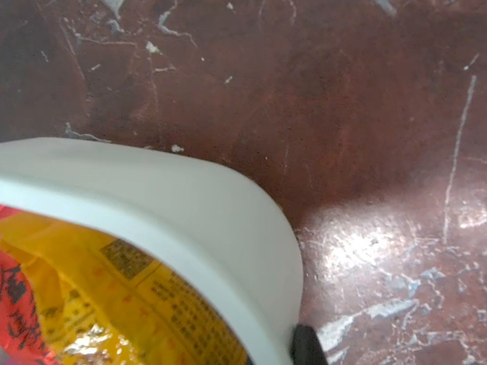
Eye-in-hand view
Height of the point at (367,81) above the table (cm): 0.0
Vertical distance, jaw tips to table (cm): 4.8
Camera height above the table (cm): 12.5
